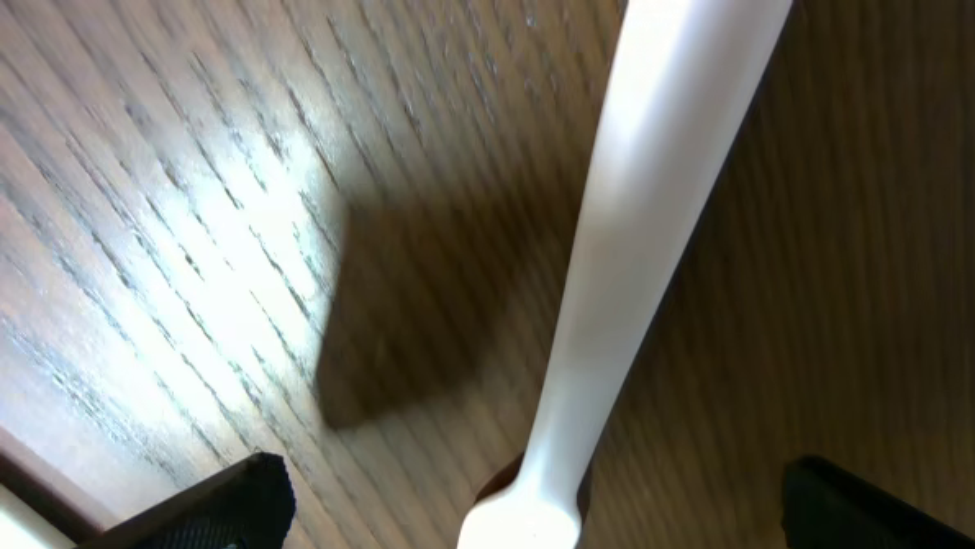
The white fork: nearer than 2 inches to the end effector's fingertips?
Nope

